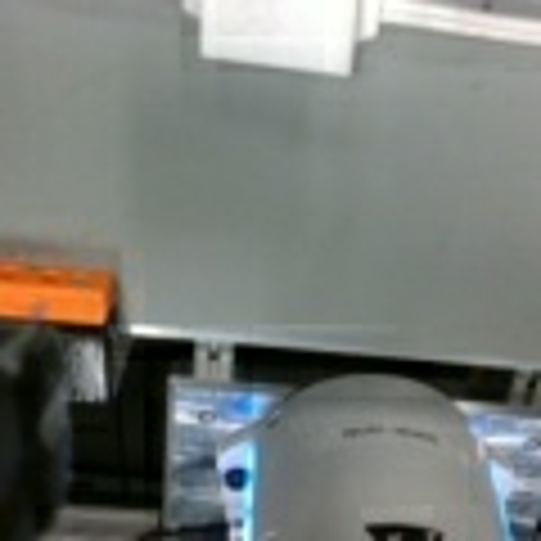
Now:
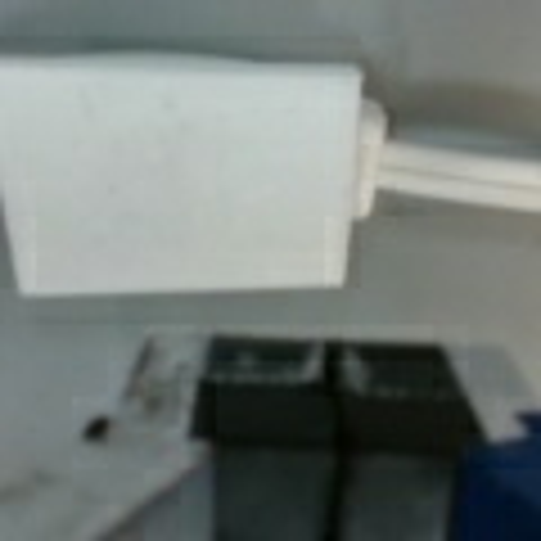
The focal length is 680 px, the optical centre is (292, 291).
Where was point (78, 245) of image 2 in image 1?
[238, 39]
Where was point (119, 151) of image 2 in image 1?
out of view
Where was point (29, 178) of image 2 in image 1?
[221, 1]
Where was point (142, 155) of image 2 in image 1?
out of view
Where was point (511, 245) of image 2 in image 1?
[445, 67]
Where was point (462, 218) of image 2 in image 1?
[419, 51]
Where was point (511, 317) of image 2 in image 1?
[447, 113]
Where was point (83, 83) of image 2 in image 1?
out of view
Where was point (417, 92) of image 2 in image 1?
out of view
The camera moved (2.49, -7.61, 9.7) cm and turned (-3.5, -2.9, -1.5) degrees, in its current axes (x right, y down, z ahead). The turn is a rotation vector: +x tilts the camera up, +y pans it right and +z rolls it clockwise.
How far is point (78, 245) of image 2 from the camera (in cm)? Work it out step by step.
Match in image 1: (238, 39)
Lens distortion: small
Without the rotation = (238, 39) rotated by (3.5, 2.9, 1.5) degrees = (279, -10)
Shift in y = -10 - 245 = -255 px
Pixels from centre = -10 - 291 = -301 px
Depth = (focal length · move down - pixels from centre · move ahead) / shift = (680 · (-7.61) - (-301) · 9.7) / (-255) = (-5174.8 - (-2919.7)) / (-255) = -2255.1 / (-255) = 8.8 cm
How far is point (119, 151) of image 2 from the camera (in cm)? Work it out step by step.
Match in image 1: out of view, so can't triangulate
Depth ≈ 8.3 cm
